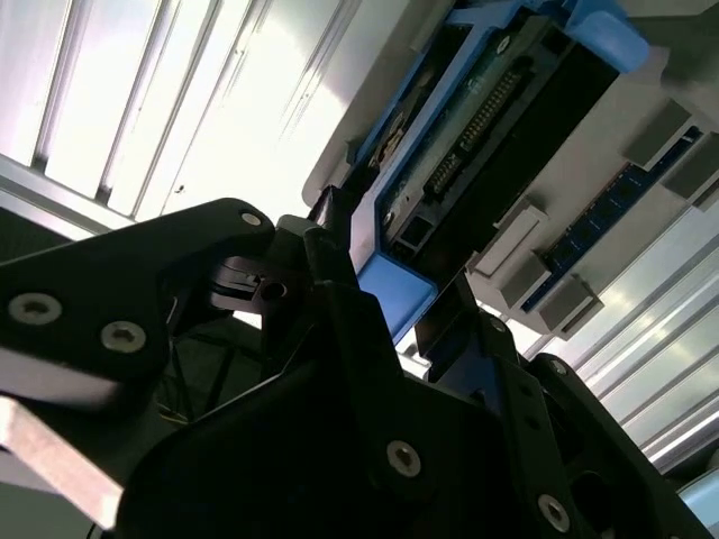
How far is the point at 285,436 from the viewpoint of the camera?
66 mm

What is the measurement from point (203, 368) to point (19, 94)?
3.932 ft

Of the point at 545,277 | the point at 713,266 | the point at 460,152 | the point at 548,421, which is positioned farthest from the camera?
the point at 713,266

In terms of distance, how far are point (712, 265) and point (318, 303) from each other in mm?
332

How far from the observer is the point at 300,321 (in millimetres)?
97

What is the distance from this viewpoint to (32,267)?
0.065m

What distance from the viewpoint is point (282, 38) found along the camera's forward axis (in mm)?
238

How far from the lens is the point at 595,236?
0.258 metres

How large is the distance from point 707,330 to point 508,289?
0.563ft

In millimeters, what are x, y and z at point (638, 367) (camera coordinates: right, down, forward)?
(223, 80, 350)

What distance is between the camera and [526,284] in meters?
0.281

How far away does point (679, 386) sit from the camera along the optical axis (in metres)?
0.360

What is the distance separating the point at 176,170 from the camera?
275mm

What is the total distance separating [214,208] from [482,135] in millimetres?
67

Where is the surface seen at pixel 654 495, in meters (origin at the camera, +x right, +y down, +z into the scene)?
(0.057, 0.043, 0.084)

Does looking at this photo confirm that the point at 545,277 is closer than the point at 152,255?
No

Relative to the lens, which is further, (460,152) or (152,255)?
(460,152)

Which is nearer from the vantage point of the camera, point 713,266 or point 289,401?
point 289,401

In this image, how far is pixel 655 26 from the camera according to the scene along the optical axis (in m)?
0.135

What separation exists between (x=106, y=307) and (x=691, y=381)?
0.432m

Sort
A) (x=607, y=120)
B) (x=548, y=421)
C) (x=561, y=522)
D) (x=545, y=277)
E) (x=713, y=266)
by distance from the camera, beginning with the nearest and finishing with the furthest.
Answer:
(x=561, y=522)
(x=548, y=421)
(x=607, y=120)
(x=545, y=277)
(x=713, y=266)

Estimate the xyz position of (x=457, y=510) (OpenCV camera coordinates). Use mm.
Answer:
(15, 36, 65)

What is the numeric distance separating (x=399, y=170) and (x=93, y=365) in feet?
0.359
